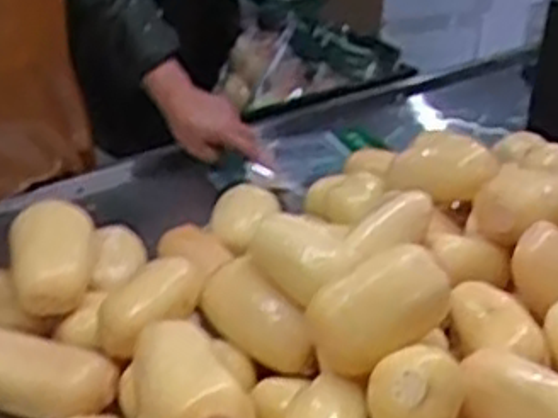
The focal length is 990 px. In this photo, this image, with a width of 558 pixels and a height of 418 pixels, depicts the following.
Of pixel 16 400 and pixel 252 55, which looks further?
pixel 252 55

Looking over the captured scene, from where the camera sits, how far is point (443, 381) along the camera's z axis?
2.298ft

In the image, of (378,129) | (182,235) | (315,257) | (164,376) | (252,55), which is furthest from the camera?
(252,55)

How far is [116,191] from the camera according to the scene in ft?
3.88

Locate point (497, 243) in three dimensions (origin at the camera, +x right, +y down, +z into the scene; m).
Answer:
(0.209, 0.033, 0.943)

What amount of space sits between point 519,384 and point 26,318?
17.28 inches

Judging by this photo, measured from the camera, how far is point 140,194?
1194mm

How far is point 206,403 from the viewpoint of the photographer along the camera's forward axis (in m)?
0.70

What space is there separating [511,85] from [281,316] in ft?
2.61

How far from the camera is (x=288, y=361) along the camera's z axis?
0.86 m

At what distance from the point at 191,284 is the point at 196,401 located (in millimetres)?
183

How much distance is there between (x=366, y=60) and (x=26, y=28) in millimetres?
611

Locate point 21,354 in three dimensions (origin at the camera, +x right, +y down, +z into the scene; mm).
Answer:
(-219, 124, 844)

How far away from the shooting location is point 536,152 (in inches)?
46.68

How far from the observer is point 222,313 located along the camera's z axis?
2.897 feet

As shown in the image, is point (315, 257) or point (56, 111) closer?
point (315, 257)

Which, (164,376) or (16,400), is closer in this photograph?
(164,376)

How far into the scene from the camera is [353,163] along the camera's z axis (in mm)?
1194

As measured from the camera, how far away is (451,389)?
0.70 metres

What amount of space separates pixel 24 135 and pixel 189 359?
461 millimetres

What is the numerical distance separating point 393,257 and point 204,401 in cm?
17.5

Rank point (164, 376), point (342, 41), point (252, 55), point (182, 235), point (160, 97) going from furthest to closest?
point (252, 55)
point (342, 41)
point (160, 97)
point (182, 235)
point (164, 376)

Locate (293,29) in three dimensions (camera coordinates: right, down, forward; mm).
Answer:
(23, -280, 1561)
